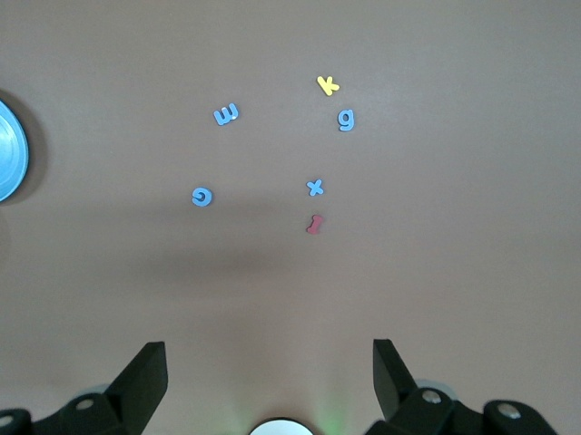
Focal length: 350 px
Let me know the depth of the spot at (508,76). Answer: Close to 54.8 centimeters.
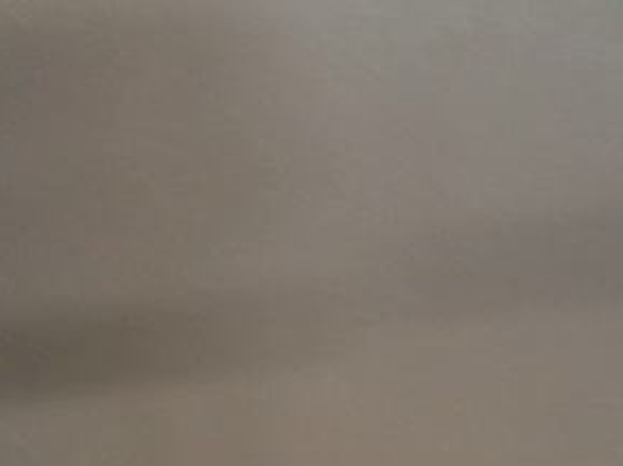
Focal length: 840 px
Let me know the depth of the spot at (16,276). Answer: Close to 30.4 centimeters.
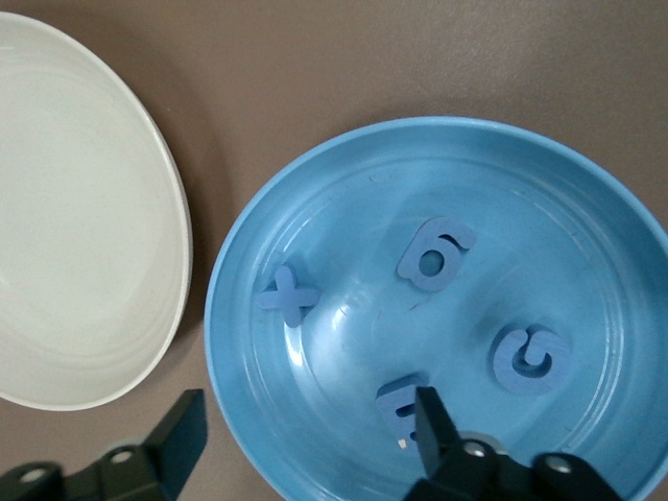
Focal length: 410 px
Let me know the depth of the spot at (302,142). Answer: Close to 18.6 centimeters.
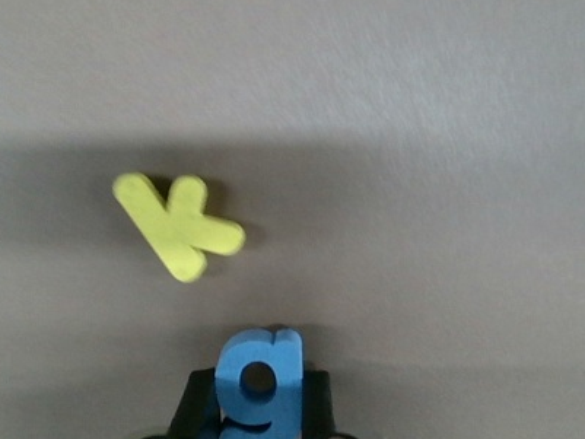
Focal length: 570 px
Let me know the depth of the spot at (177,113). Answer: Close to 15.6 centimeters.
